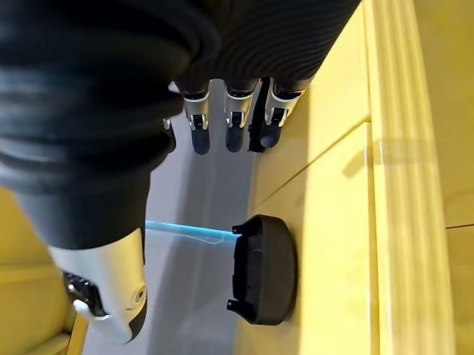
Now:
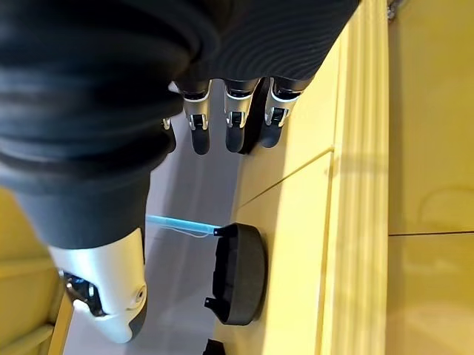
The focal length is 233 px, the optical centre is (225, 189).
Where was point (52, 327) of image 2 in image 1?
[69, 336]
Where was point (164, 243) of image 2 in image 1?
[179, 250]
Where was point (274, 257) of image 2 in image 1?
[304, 248]
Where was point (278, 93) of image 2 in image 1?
on the gripper
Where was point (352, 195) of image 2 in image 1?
[396, 165]
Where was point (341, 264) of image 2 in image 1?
[392, 240]
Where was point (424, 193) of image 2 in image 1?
[459, 175]
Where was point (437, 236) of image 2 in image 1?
out of view
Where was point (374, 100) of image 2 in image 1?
[407, 67]
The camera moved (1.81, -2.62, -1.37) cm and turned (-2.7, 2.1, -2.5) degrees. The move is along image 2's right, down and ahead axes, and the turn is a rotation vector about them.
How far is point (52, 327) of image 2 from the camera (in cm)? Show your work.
Match in image 1: (69, 336)
Lens distortion: small
With the camera's turn undone = (69, 336) rotated by (2.7, -2.1, 2.5) degrees = (55, 318)
Disparity in y = 318 - 327 = -9 px, too small to triangulate
Depth ≈ 49.7 cm
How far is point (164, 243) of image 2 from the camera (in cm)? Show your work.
Match in image 1: (179, 250)
Lens distortion: small
With the camera's turn undone = (179, 250) rotated by (2.7, -2.1, 2.5) degrees = (168, 237)
Disparity in y = 237 - 243 = -6 px, too small to triangulate
Depth ≈ 84.7 cm
